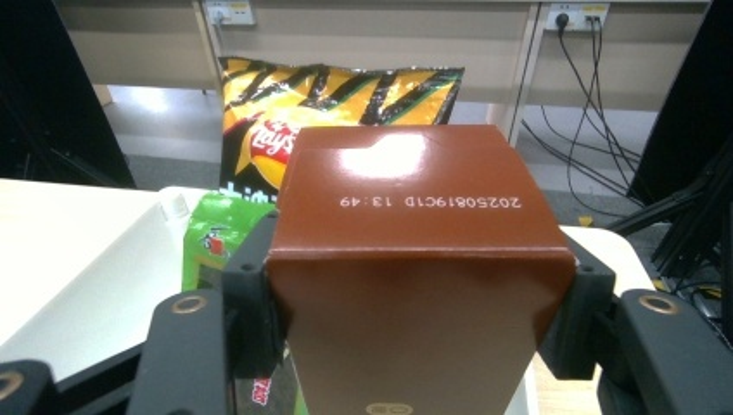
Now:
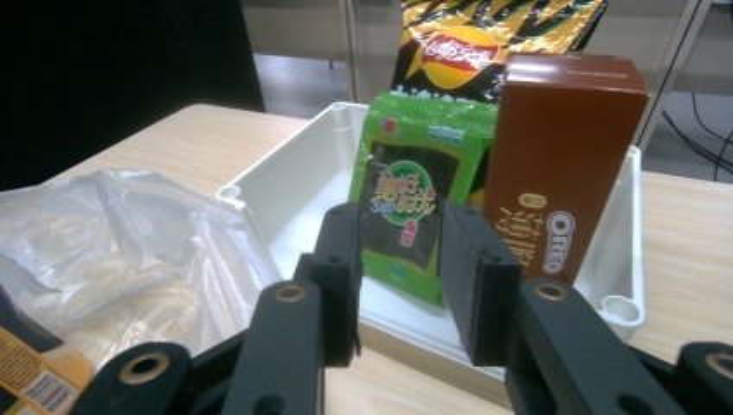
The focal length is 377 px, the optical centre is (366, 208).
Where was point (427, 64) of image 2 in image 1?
[258, 159]
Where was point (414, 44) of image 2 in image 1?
[239, 130]
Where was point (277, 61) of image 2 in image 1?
[136, 89]
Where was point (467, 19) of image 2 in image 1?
[302, 98]
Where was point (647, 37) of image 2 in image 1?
[499, 57]
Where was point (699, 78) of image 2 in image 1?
[544, 92]
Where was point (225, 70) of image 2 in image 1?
[62, 110]
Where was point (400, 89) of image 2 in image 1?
[231, 186]
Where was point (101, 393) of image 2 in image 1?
on the gripper
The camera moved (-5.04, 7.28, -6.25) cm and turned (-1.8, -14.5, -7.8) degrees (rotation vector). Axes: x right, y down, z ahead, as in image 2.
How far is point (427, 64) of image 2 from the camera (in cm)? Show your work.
Same point in image 1: (258, 159)
Lens distortion: small
With the camera's turn undone = (258, 159) rotated by (1.8, 14.5, 7.8) degrees = (364, 141)
Parallax in y = 141 − 64 = 77 px
Pixels from centre = 141 − 208 = -67 px
Depth = (focal length × move down − pixels from centre × move ahead) ÷ parallax = (377 × 7.28 − (-67) × (-6.25)) ÷ 77 = (2744.56 − 418.75) ÷ 77 = 2325.81 ÷ 77 = 30.2 cm
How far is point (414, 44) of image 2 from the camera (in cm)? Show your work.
Same point in image 1: (239, 130)
Lens distortion: small
With the camera's turn undone = (239, 130) rotated by (1.8, 14.5, 7.8) degrees = (350, 112)
Parallax in y = 112 − 44 = 68 px
Pixels from centre = 112 − 208 = -96 px
Depth = (focal length × move down − pixels from centre × move ahead) ÷ parallax = (377 × 7.28 − (-96) × (-6.25)) ÷ 68 = (2744.56 − 600) ÷ 68 = 2144.56 ÷ 68 = 31.5 cm
